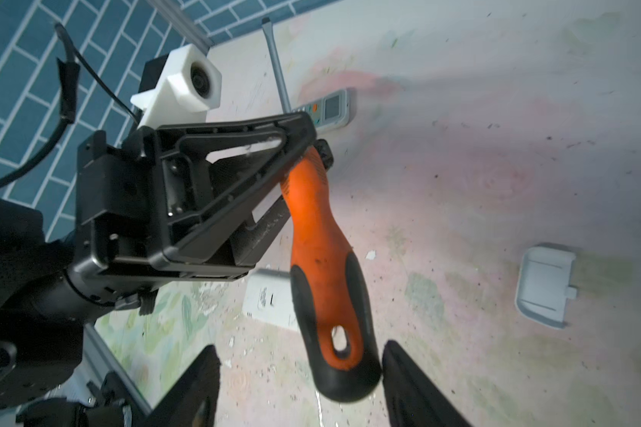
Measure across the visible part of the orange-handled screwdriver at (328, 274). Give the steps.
True size ≈ 2.6 cm
Edge pixels: (291, 284), (360, 267)
Apparent size = sqrt((360 - 291)^2 + (284 - 267)^2) = 71 px
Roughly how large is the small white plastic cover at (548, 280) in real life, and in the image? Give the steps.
True size ≈ 5.7 cm
Edge pixels: (539, 322), (555, 249)
Apparent size = sqrt((555 - 539)^2 + (322 - 249)^2) = 75 px
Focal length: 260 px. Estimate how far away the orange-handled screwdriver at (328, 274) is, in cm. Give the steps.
Distance = focal length * true size / apparent size = 260 * 2.6 / 71 = 9.5 cm
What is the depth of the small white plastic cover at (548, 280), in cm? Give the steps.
Distance = focal length * true size / apparent size = 260 * 5.7 / 75 = 19.8 cm
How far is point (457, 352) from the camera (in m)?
0.224
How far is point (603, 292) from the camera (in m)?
0.190
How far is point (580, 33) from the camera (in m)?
0.249
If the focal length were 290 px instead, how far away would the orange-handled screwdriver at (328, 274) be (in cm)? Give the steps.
Distance = focal length * true size / apparent size = 290 * 2.6 / 71 = 10.6 cm
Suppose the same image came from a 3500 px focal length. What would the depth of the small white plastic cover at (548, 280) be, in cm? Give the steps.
Distance = focal length * true size / apparent size = 3500 * 5.7 / 75 = 266.0 cm
